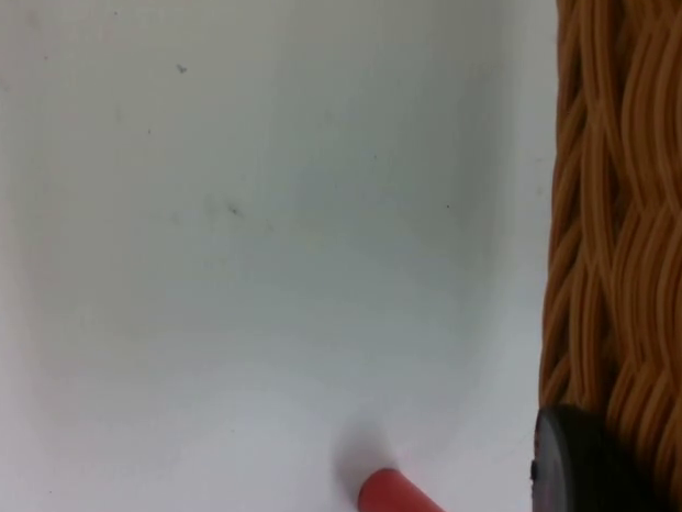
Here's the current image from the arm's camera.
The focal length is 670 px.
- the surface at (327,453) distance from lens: 32cm
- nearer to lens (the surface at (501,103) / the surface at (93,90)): The surface at (93,90)
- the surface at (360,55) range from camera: 30cm
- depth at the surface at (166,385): 28cm
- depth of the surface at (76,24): 25cm
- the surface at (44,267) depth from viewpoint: 26cm
